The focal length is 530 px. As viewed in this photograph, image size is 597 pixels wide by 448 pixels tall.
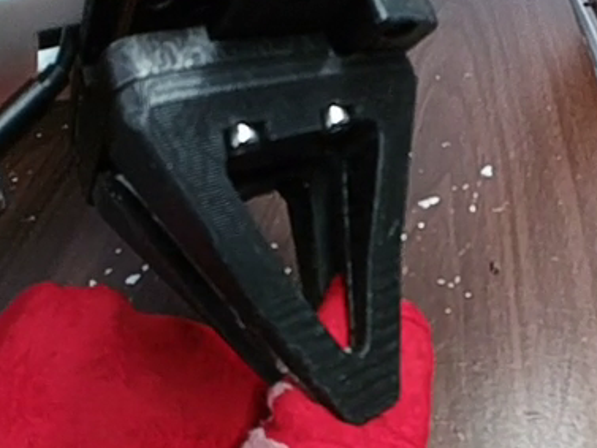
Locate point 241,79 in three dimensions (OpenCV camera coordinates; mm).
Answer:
(-10, -26, 93)

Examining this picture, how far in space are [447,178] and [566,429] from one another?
110mm

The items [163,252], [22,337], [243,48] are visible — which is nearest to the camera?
[243,48]

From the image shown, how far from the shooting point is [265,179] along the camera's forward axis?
0.399 ft

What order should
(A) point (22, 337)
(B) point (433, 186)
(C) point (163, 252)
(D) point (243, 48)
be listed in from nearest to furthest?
(D) point (243, 48) → (C) point (163, 252) → (A) point (22, 337) → (B) point (433, 186)

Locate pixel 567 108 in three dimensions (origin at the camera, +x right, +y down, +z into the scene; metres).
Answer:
(0.135, -0.061, 0.242)

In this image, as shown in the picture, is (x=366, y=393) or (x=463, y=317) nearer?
(x=366, y=393)

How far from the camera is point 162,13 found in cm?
9.0

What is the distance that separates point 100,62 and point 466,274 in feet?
0.43

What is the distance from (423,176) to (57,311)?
0.14m

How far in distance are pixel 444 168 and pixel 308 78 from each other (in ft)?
0.41

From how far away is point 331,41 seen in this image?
107 mm

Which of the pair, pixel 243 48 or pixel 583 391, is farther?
pixel 583 391

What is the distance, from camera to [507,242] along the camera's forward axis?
0.18 m

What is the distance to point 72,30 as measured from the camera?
97 millimetres

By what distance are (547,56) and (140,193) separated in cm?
27.2

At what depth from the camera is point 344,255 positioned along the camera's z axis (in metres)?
0.12

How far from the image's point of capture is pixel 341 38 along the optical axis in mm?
105

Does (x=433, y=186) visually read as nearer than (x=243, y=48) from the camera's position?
No

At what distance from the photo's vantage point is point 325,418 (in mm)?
101

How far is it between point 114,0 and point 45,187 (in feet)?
0.52

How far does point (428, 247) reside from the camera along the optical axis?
181 mm

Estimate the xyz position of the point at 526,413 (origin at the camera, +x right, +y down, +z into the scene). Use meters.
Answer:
(0.064, 0.053, 0.134)
